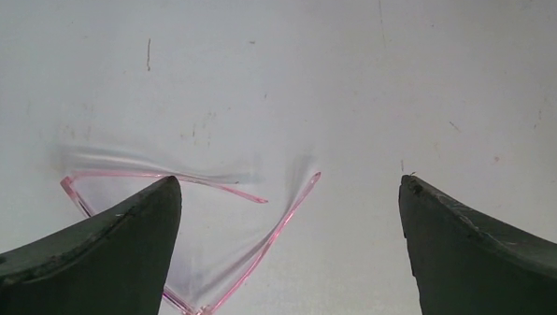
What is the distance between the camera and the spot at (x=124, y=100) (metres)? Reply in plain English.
From where the picture was taken, the spot at (x=124, y=100) is about 0.318 m away.
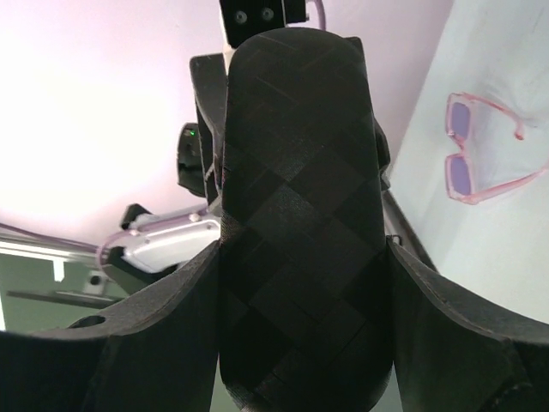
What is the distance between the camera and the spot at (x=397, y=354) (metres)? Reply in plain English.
From where the picture was taken, the spot at (x=397, y=354) is about 0.120 m away.
